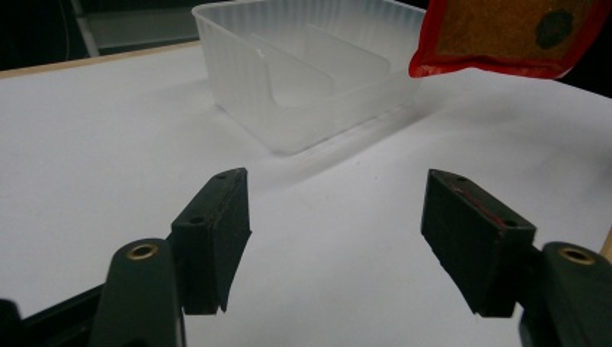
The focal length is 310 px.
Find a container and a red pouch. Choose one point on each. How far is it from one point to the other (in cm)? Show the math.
Container: pixel (273, 49), depth ≈ 30.4 cm
Red pouch: pixel (523, 38), depth ≈ 26.3 cm
Difference across the image ≈ 21.6 cm
Depth difference = 30.4 - 26.3 = 4.1 cm
Total distance = sqrt(difference across the image^2 + depth difference^2) = sqrt(21.6^2 + 4.1^2) = 22.0 cm
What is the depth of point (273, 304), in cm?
17.5
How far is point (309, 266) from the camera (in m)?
0.20
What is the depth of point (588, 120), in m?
0.39
